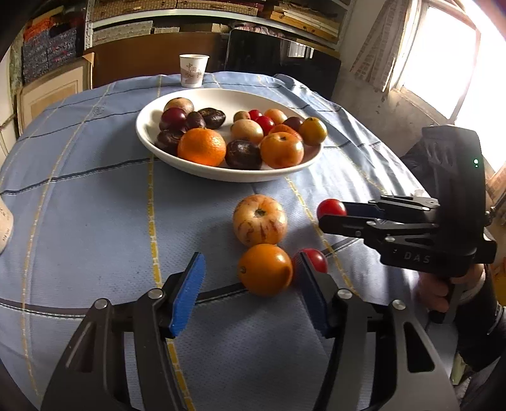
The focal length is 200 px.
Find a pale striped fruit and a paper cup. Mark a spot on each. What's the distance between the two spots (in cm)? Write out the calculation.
Pale striped fruit: at (260, 220), depth ~ 14.7 cm
Paper cup: at (194, 70), depth ~ 36.4 cm
Difference in the image plane ~ 36.5 cm
Depth difference = 36.4 - 14.7 = 21.7 cm
Straight-line distance = sqrt(difference in the image plane**2 + depth difference**2) = sqrt(36.5**2 + 21.7**2) = 42.5 cm
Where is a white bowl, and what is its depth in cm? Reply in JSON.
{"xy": [149, 144], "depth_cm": 16.3}
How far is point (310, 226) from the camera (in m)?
0.194
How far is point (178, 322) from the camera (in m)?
0.064
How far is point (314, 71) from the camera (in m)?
1.183
